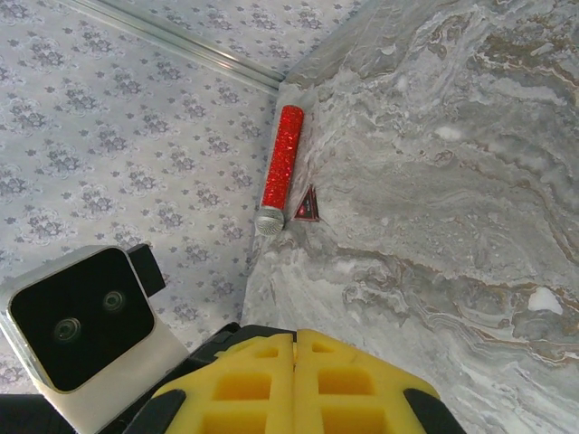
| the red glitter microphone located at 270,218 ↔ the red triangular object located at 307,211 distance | 7.1 cm |
